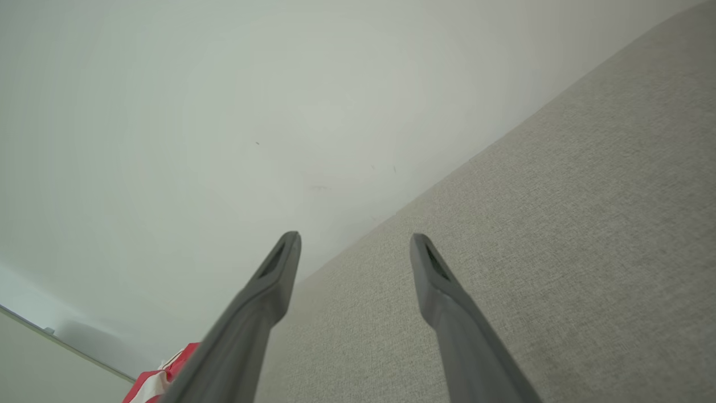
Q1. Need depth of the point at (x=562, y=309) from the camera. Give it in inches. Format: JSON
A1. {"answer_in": 6.6}

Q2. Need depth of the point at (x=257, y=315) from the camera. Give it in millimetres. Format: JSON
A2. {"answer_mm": 76}

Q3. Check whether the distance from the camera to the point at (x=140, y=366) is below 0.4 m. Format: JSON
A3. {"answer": false}

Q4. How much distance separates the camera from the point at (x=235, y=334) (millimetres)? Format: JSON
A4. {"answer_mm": 68}

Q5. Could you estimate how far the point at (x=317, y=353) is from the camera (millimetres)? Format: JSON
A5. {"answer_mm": 310}

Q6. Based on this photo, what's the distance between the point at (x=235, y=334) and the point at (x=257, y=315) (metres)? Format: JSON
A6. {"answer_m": 0.009}

